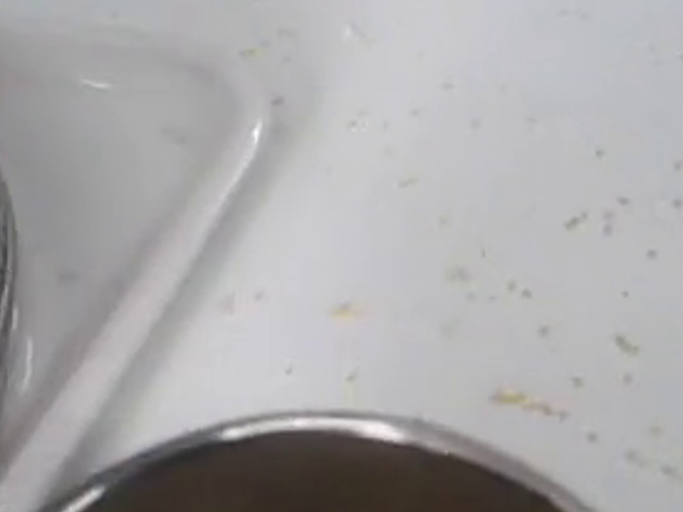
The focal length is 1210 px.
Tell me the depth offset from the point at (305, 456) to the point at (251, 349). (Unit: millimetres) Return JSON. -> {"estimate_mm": 89}
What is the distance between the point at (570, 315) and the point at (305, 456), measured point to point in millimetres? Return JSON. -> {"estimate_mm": 100}
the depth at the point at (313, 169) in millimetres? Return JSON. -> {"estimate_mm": 252}
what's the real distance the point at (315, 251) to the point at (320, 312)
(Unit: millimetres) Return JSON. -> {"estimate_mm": 16}
